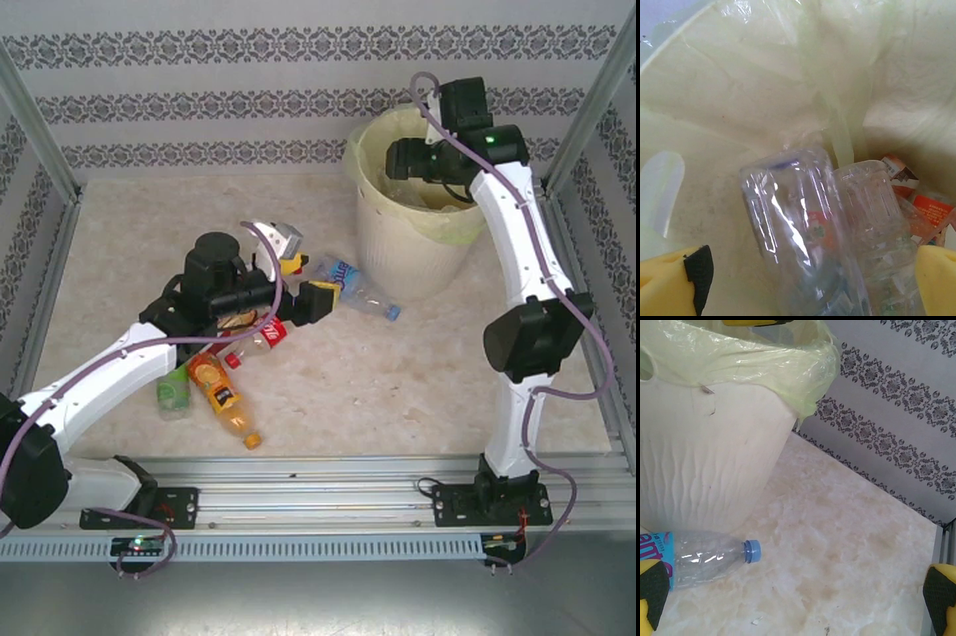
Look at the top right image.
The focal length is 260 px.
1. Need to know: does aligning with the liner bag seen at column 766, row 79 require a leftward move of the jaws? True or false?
true
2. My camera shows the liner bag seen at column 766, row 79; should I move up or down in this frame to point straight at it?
up
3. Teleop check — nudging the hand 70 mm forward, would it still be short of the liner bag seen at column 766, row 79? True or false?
true
